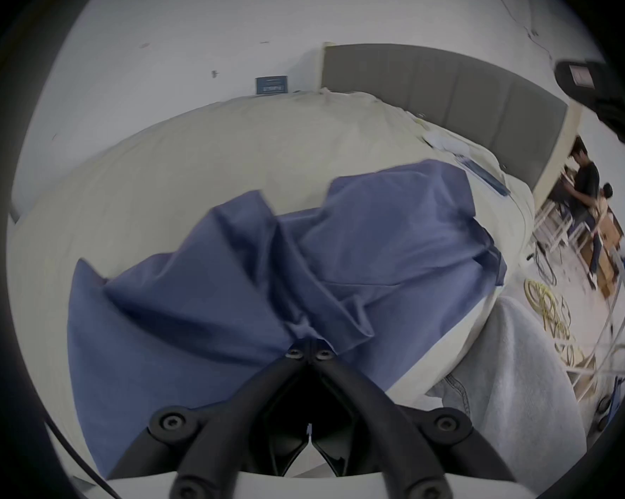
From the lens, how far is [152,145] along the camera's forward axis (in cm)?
35.7

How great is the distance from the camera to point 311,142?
0.322 meters

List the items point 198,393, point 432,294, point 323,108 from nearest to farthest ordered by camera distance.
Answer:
point 198,393 < point 432,294 < point 323,108

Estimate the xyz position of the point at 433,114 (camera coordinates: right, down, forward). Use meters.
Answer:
(0.372, -0.420, 0.452)

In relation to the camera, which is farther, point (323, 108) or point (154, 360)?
point (323, 108)

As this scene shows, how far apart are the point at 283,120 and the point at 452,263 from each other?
45.2 cm

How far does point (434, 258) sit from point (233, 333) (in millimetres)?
194

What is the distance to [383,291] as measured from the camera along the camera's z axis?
163 millimetres

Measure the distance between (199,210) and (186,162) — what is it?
154 millimetres

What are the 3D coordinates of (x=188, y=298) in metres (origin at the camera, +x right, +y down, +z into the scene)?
(-0.093, 0.037, 0.129)

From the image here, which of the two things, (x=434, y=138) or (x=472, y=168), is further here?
(x=434, y=138)

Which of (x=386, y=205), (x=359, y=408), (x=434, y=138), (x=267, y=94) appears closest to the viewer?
(x=359, y=408)

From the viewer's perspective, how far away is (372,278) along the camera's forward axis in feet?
0.551

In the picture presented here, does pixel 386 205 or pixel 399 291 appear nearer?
pixel 399 291

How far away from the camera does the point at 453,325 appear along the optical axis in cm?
15.2

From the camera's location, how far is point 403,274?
172 mm

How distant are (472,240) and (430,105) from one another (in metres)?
0.531

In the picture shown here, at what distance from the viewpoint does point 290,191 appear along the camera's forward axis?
0.228 m

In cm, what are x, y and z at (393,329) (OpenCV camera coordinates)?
(6.3, 6.2, 14.0)

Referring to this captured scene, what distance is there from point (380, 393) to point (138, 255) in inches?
9.18

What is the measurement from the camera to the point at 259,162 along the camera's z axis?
270 mm

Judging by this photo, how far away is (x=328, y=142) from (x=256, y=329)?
32.2 centimetres

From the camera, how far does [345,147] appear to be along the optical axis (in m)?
0.315
